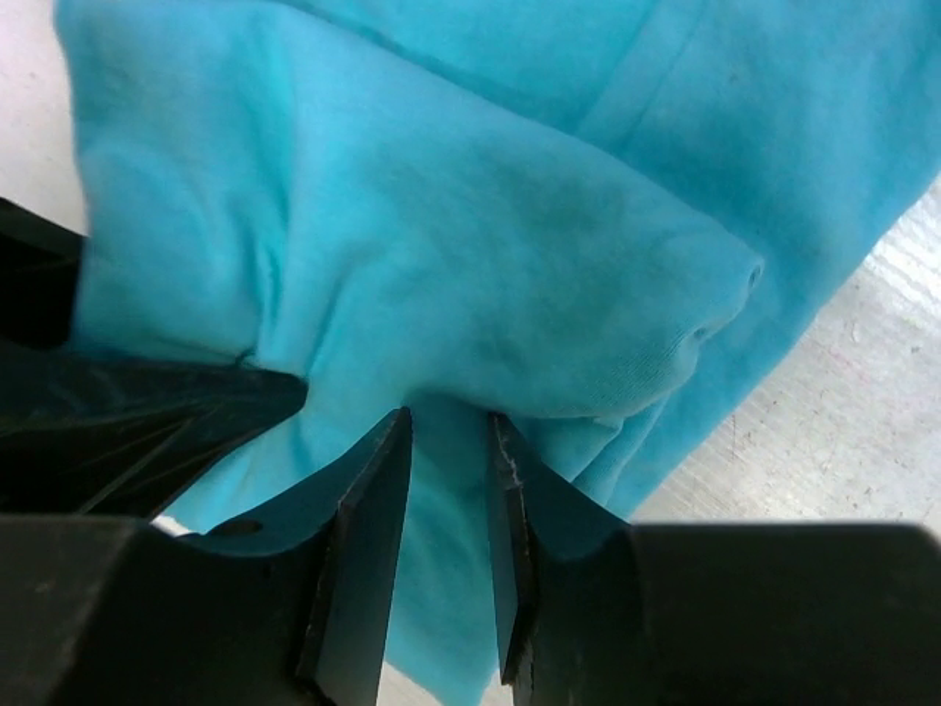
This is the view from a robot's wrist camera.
**How far should the hand move laterally to line up with the teal cloth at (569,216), in centimetres?**
Right 2.8cm.

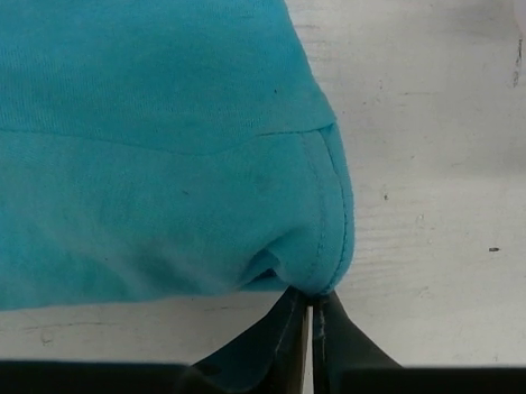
**How far should the hand move laterally to line up with the teal cloth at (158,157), in centimetres?**
Left 4.5cm.

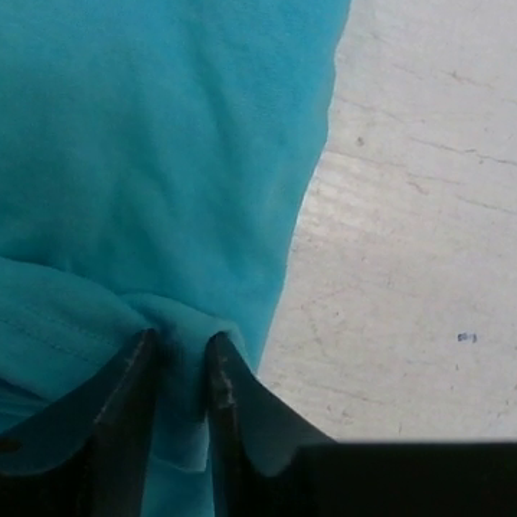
**How far should the hand move laterally to line up with the teal cloth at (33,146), in centimetres?**
Left 3.5cm.

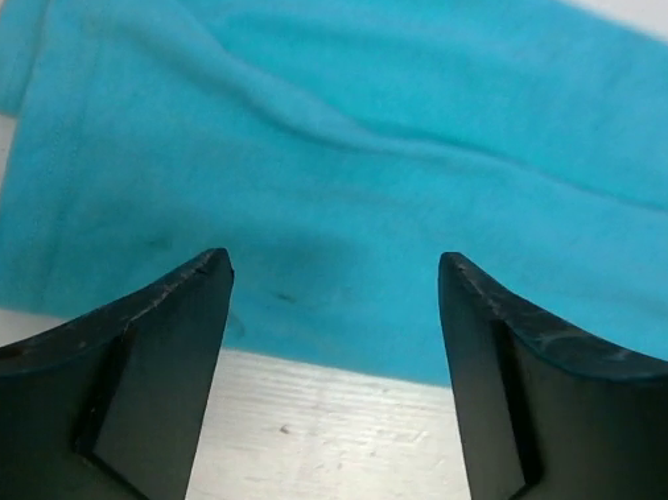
**How far should the hand move laterally to line up with the teal cloth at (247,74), in centimetres?**
Left 3.5cm.

